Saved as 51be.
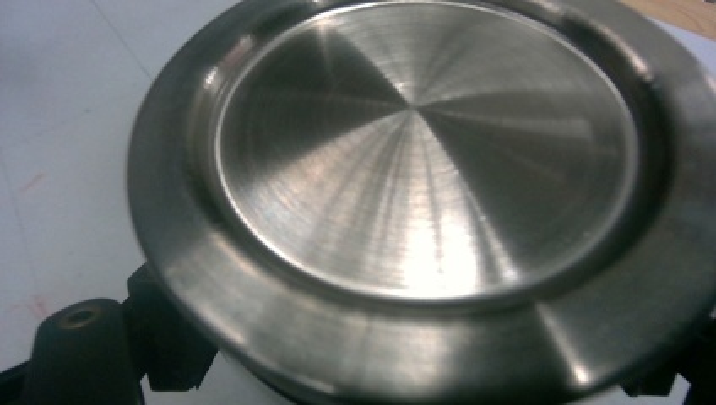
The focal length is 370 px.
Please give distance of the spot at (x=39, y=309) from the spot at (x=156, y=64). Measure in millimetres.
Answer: 171
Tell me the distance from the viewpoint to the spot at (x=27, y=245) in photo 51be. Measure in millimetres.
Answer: 171
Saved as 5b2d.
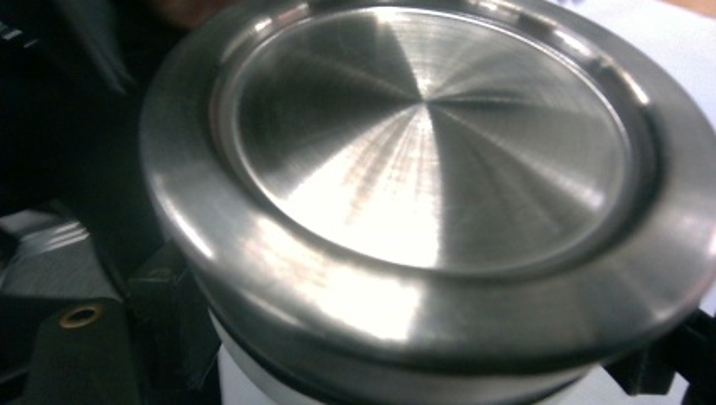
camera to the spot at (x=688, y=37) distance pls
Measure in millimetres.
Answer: 349
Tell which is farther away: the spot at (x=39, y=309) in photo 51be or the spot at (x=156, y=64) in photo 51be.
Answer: spot at (x=156, y=64) in photo 51be
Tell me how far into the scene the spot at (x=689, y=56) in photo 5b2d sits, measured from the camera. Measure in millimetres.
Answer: 328
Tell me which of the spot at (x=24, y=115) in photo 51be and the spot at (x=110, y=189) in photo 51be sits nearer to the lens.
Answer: spot at (x=110, y=189) in photo 51be
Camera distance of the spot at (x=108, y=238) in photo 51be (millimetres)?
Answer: 170
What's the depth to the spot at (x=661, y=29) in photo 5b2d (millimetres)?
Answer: 364
